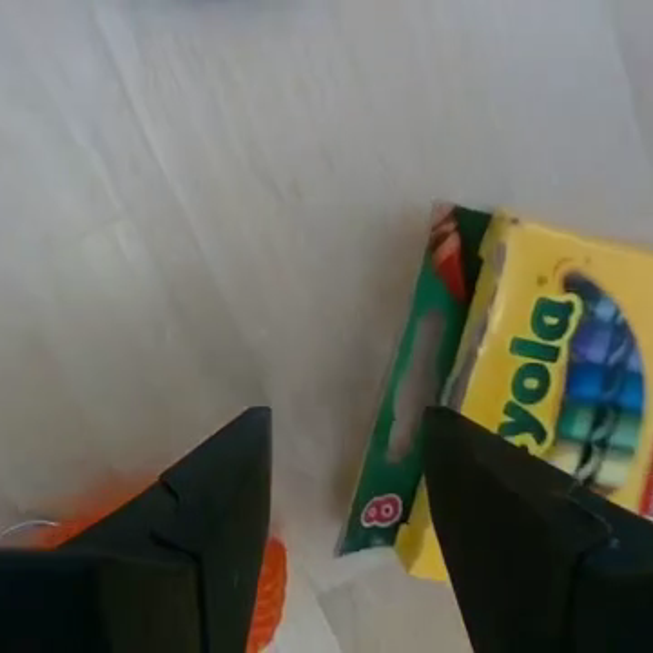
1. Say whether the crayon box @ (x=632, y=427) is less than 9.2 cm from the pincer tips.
Yes
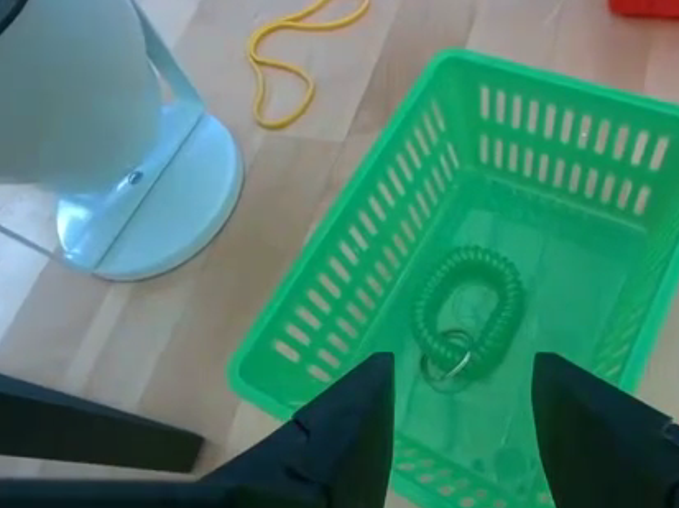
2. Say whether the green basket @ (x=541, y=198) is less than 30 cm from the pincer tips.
Yes
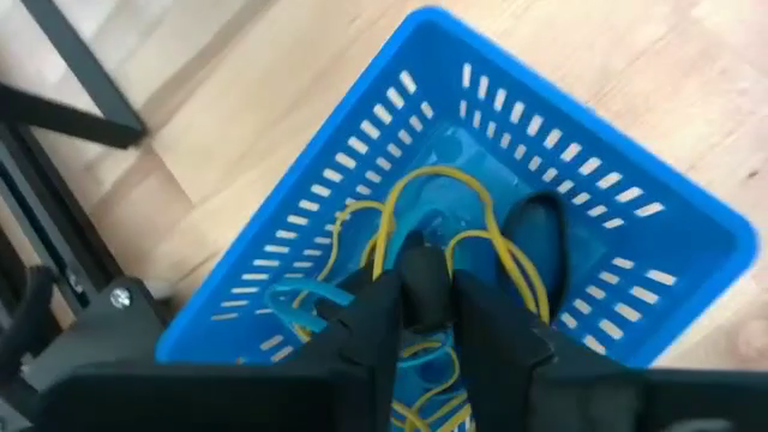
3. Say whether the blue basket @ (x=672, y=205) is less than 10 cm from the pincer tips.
Yes
